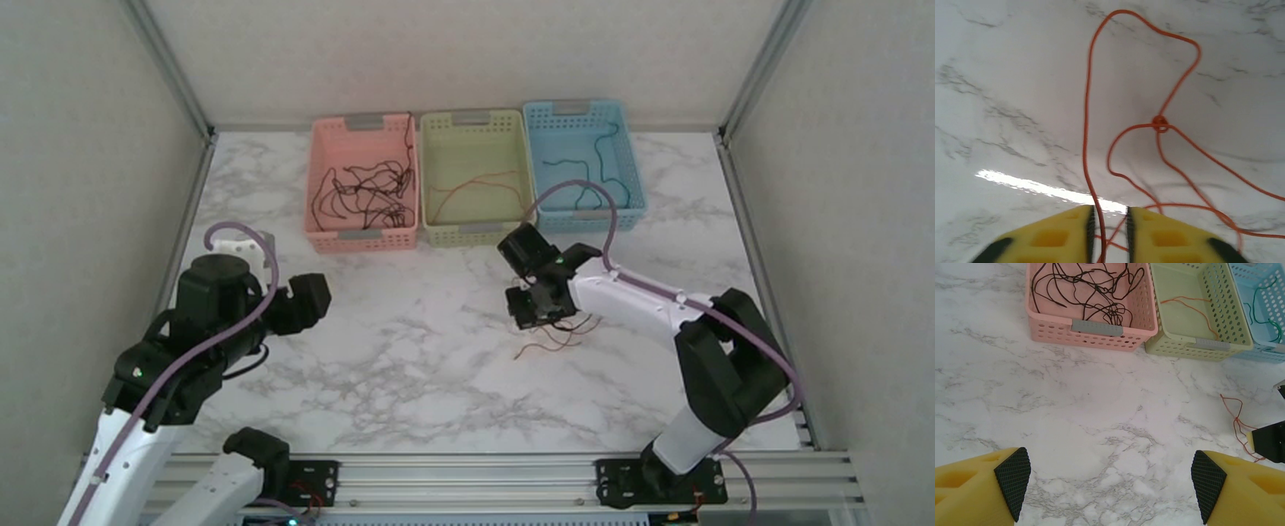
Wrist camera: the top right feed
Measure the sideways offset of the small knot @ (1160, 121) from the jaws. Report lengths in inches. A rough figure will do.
Best guess: 1 inch right.
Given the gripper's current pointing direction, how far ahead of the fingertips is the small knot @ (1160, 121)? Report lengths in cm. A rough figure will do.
It's 5 centimeters.
